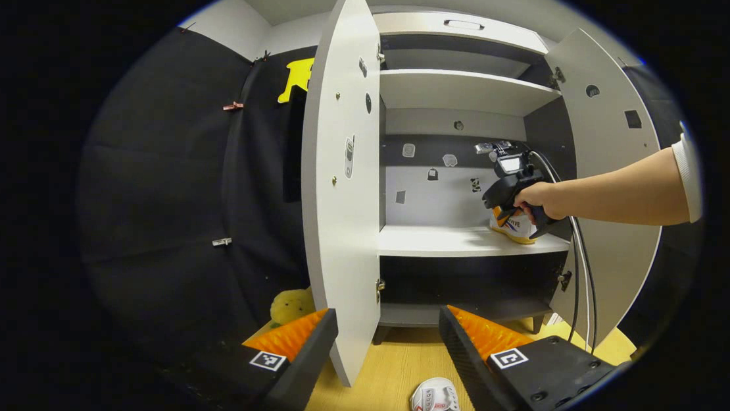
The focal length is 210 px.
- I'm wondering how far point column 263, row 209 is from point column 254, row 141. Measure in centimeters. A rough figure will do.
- 35 centimetres.
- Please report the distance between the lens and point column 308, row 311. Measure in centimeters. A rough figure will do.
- 50 centimetres.
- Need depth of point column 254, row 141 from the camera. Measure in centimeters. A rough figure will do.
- 83 centimetres.
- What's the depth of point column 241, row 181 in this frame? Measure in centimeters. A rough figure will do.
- 83 centimetres.
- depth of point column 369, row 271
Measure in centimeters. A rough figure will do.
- 34 centimetres.
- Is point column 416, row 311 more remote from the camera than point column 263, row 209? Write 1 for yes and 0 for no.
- 0
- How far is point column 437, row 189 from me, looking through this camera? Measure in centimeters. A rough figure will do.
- 63 centimetres.
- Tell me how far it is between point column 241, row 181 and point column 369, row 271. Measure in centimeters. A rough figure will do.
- 79 centimetres.
